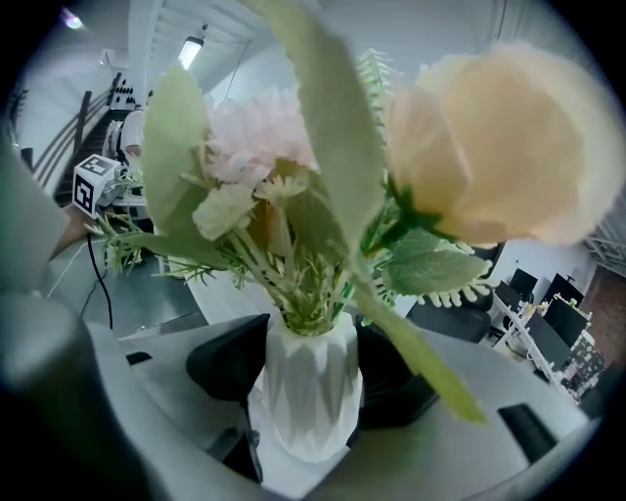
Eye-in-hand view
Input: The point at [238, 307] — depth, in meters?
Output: 0.595m
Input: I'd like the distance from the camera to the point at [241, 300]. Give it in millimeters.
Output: 626mm
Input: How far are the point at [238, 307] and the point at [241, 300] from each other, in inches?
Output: 1.5in
